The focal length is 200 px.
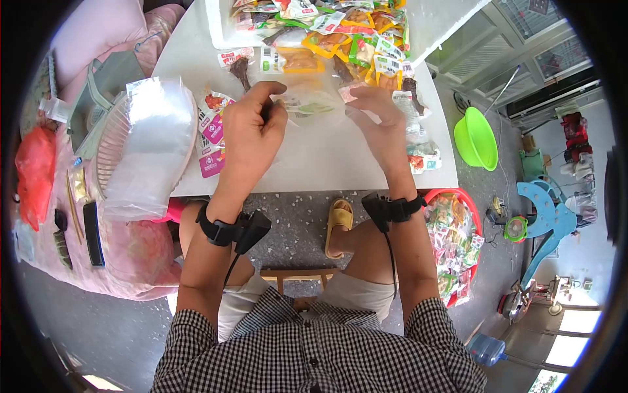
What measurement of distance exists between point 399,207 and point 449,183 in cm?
28.9

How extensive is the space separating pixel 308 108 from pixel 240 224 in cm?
19.8

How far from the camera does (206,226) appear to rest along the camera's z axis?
8.95 inches

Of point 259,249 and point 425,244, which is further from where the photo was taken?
point 259,249

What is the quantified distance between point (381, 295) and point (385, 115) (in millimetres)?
350

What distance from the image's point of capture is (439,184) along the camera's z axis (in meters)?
0.45

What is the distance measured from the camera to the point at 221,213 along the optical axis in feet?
0.72

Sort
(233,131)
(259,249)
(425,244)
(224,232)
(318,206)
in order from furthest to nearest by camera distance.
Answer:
1. (318,206)
2. (259,249)
3. (425,244)
4. (224,232)
5. (233,131)

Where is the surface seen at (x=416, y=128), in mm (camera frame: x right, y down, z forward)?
(241, -164, 417)

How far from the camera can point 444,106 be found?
1.10 m

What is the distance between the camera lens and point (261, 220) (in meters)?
0.27

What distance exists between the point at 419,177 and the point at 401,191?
20.4 centimetres

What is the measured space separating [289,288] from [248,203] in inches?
15.40

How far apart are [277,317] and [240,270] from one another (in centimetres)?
12.5

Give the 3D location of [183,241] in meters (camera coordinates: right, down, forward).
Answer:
(-0.243, 0.082, 0.303)

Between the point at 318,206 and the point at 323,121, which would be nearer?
the point at 323,121

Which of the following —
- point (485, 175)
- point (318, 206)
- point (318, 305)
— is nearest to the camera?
point (318, 305)

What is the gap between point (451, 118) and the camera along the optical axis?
110.7cm

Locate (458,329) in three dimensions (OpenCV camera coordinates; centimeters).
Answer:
(112.1, 103.5, 99.6)

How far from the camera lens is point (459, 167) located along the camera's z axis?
1124 millimetres

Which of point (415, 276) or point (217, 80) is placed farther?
point (217, 80)

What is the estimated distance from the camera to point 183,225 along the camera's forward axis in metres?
0.31

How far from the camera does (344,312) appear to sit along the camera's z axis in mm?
380
